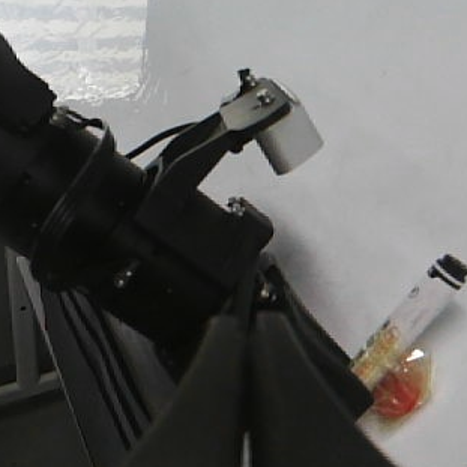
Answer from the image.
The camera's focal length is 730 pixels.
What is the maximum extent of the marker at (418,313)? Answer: roughly 7.1 centimeters
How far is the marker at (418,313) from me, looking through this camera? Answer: roughly 33.7 centimeters
